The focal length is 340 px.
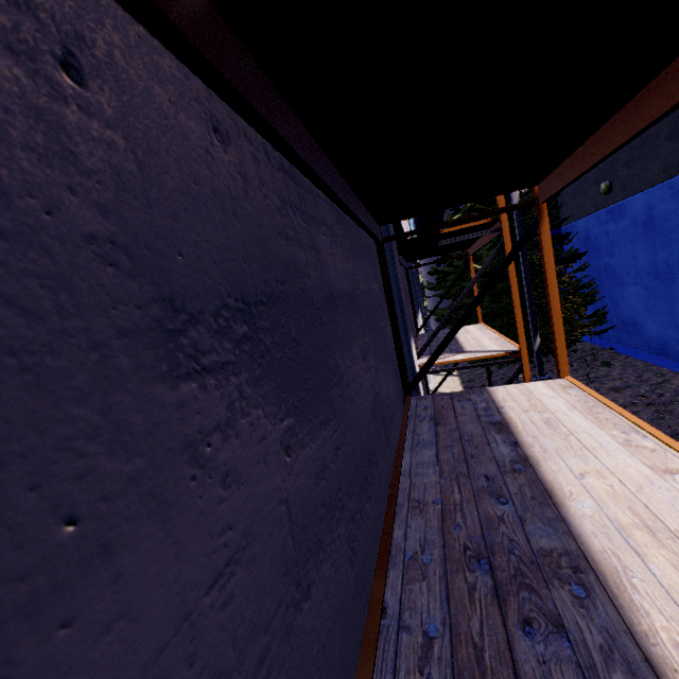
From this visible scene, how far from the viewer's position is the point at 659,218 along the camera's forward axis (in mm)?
9539

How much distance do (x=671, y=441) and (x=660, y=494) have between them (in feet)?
2.12

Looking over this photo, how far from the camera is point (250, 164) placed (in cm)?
126

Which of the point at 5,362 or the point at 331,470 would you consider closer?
the point at 5,362

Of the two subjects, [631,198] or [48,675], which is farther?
[631,198]

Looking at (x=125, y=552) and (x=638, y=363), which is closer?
(x=125, y=552)

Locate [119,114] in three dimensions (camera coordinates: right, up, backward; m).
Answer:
(-0.45, 0.47, -0.70)

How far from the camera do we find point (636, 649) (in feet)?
3.73

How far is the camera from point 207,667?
68 centimetres

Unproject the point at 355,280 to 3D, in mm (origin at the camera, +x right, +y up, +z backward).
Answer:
(137, 491, -2828)

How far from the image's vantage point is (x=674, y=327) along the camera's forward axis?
971 centimetres

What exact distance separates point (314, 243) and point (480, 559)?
180 cm

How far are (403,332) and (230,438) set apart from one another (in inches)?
156

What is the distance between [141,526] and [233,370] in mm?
424

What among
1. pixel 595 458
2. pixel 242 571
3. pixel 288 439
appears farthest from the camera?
pixel 595 458

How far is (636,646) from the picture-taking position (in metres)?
1.15

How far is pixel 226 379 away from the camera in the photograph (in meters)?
0.90

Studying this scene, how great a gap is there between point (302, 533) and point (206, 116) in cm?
137

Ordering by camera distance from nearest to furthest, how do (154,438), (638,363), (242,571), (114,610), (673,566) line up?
(114,610), (154,438), (242,571), (673,566), (638,363)

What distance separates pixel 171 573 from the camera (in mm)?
636

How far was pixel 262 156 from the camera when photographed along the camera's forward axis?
1.38 metres

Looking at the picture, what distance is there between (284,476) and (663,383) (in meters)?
11.3

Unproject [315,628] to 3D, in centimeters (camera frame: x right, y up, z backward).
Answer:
(-8, -97, -114)
